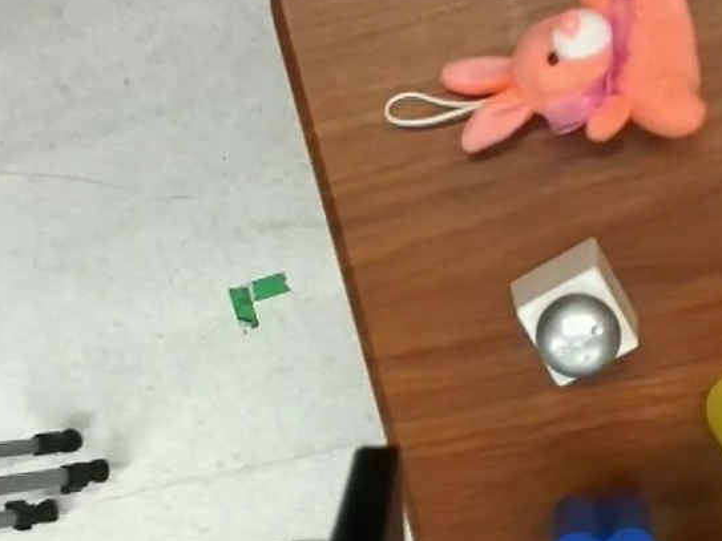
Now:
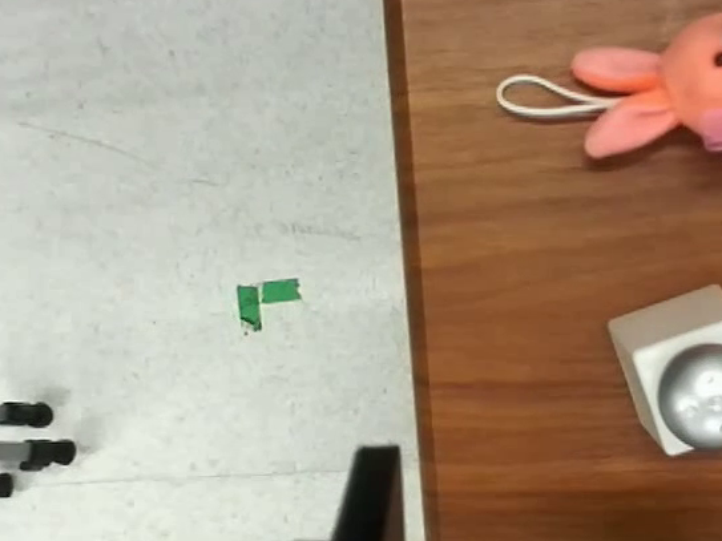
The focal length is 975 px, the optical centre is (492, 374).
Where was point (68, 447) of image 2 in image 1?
[101, 465]
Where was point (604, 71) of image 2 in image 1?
[466, 79]
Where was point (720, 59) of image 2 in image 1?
[552, 58]
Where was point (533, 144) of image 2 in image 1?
[423, 148]
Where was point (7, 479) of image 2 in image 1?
[51, 504]
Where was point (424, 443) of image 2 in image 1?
[383, 408]
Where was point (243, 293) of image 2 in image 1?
[236, 294]
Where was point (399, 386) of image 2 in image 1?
hidden
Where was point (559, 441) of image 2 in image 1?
[490, 387]
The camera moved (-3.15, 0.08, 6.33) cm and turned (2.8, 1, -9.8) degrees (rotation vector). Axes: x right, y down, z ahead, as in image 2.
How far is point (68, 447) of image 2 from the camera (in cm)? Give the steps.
Same point in image 1: (101, 465)
Lens distortion: small
With the camera's turn undone = (101, 465) rotated by (-2.8, -1, 9.8) degrees = (66, 444)
Shift in y = 444 - 447 = -3 px, too small to triangulate
Depth by eye ≈ 111.7 cm
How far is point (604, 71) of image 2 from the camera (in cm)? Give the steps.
Same point in image 1: (466, 79)
Lens distortion: small
With the camera's turn undone = (466, 79) rotated by (-2.8, -1, 9.8) degrees = (495, 128)
Shift in x = 495 - 604 = -109 px
Pixels from centre = 495 - 492 = 3 px
Depth = (focal length * move right - pixels from centre * move ahead) / shift = (975 * (-3.15) - 3 * 6.33) / (-109) = (-3071.25 - 18.99) / (-109) = -3090.24 / (-109) = 28.4 cm
